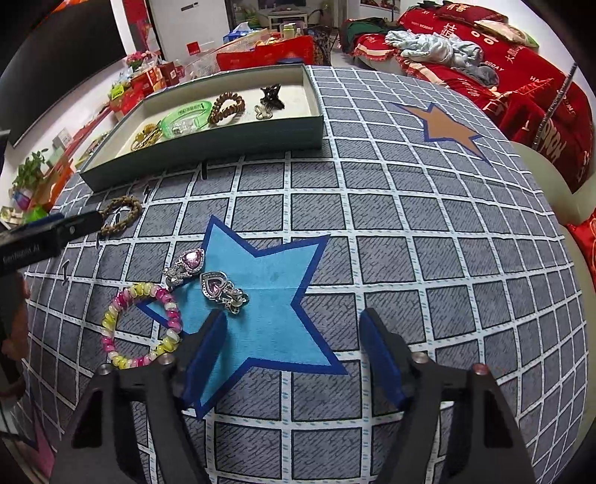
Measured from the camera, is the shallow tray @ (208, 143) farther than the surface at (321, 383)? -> yes
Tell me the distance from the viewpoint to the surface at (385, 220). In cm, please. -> around 15.5 centimetres
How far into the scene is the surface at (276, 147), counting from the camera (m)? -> around 0.193 metres
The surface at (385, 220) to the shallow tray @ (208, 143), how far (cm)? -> around 16.5 centimetres
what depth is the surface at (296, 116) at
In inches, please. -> around 9.1 inches
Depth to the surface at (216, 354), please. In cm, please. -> around 9.6 centimetres
